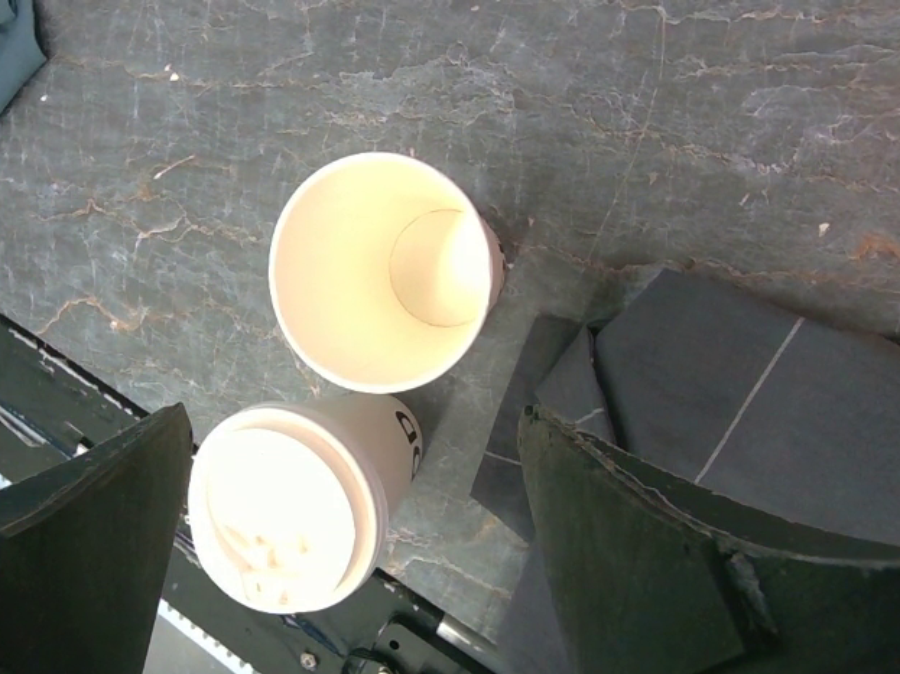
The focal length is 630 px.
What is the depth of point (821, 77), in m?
0.260
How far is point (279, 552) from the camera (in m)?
0.258
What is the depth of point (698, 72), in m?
0.277
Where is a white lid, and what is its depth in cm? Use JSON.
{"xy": [270, 513], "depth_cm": 25.6}
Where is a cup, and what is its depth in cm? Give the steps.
Pixel: (305, 468)
Edges: (298, 404), (320, 609)
Apparent span = sqrt((320 - 298)**2 + (609 - 404)**2) = 206 px
Real span ~ 8.5 cm
Distance from the camera = focal length * real span / apparent span = 630 * 8.5 / 206 = 26.0 cm
